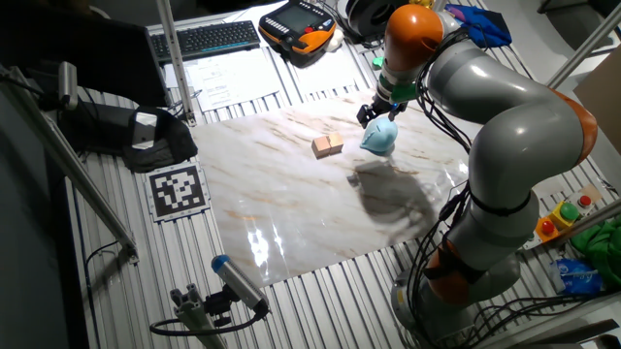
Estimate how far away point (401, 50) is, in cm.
98.9
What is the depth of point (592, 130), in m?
0.721
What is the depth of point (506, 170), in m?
0.710
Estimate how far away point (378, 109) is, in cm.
124.8
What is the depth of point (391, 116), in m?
1.341
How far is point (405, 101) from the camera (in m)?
1.264
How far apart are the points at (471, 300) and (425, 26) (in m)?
0.599
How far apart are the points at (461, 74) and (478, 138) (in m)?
0.157
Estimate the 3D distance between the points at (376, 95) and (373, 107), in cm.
3.8
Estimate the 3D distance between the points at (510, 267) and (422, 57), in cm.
51.1
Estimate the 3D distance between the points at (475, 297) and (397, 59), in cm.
55.8
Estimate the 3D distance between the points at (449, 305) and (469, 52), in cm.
54.2
